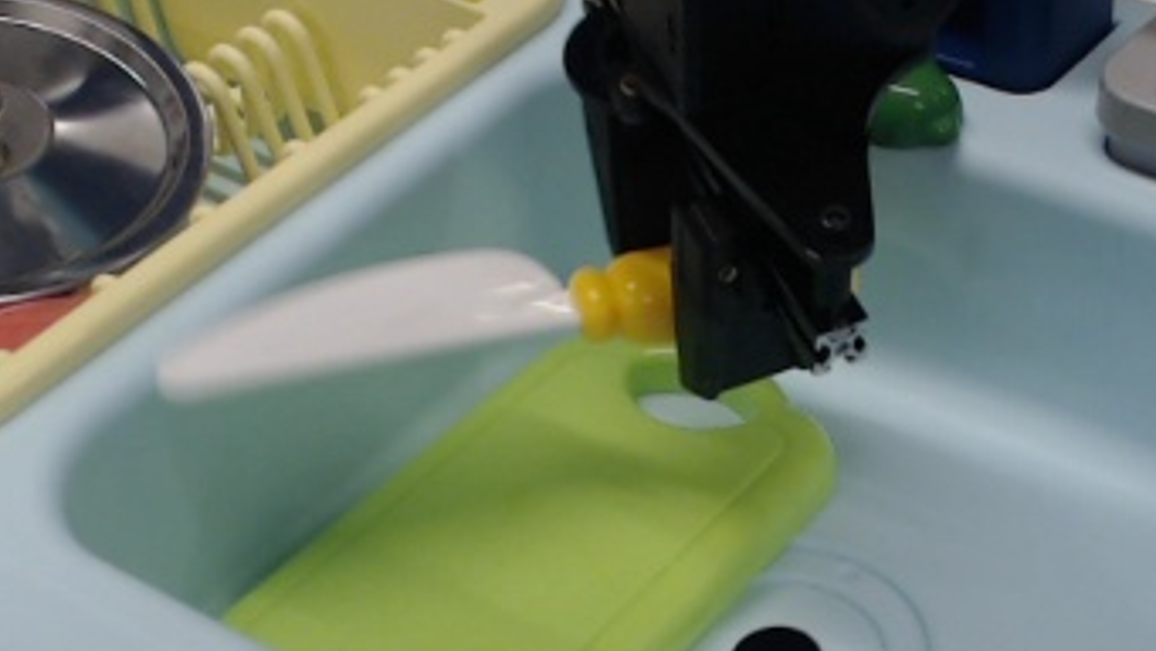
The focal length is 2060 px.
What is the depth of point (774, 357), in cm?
38.2
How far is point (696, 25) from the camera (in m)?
0.318
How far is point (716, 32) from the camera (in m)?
0.321
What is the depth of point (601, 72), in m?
0.363
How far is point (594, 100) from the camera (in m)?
0.369
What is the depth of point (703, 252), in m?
0.341
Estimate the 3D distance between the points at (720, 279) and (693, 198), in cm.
6.4
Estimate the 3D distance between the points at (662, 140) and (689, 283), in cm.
4.3
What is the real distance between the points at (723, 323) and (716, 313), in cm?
0.2
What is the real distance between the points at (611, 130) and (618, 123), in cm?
0.2
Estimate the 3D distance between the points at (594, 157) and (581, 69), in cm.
2.0
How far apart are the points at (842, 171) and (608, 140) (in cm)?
6.6
